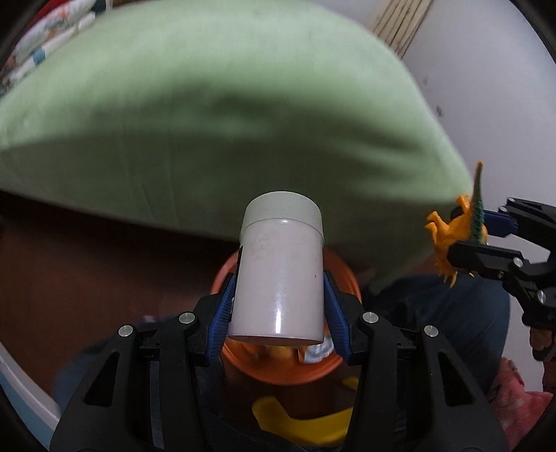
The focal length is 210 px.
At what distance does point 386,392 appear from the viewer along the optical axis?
4.2 cm

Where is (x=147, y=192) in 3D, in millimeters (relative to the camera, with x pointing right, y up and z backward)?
(-179, 45, -248)

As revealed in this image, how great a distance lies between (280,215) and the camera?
11.2 cm

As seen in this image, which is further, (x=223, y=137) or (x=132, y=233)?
(x=132, y=233)

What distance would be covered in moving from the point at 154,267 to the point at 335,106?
0.602 m

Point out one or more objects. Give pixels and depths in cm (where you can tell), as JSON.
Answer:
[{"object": "orange bin", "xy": [292, 368]}, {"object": "white plastic jar", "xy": [279, 271], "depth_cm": 9.5}, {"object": "dinosaur", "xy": [455, 229], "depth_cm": 11.9}]

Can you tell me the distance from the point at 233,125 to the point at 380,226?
0.229m

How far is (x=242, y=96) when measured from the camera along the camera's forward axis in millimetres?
149

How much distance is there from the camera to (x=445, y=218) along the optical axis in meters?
0.227

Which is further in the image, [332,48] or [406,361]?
[332,48]

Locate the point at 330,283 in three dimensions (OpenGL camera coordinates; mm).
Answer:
(26, -29, -104)

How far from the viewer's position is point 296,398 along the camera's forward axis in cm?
45.0

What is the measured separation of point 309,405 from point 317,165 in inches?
24.41

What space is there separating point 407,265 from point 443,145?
0.771 feet

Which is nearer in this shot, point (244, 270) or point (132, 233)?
point (244, 270)

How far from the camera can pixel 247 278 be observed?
0.097 meters

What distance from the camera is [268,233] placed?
107mm

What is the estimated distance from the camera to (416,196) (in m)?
0.213
